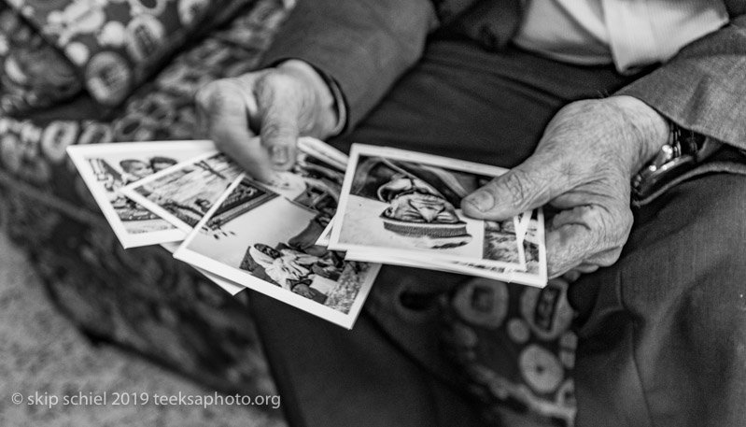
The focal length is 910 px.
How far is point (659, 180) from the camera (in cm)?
64.3
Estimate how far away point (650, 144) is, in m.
0.65
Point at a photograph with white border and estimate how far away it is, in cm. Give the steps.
Position in the image: (483, 271)
Edges: (346, 258), (544, 258)
Apparent span = 544 - 346 = 198 px
Physical span ≈ 12.5 cm
Distance = focal length × physical span / apparent span = 910 × 12.5 / 198 = 57.4 cm
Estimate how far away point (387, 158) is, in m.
0.67
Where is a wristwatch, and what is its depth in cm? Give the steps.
Position in the image: (672, 161)
Edges: (632, 193), (704, 135)
Apparent span = √((704 - 632)² + (193 - 135)²) = 92 px
Physical span ≈ 6.5 cm
Distance = focal length × physical span / apparent span = 910 × 6.5 / 92 = 64.3 cm
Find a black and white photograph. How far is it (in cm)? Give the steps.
Position in the image: (283, 243)
Edges: (212, 209), (369, 288)
Apparent span = √((369 - 212)² + (288 - 209)²) = 176 px
Physical span ≈ 12.0 cm
Distance = focal length × physical span / apparent span = 910 × 12.0 / 176 = 62.0 cm
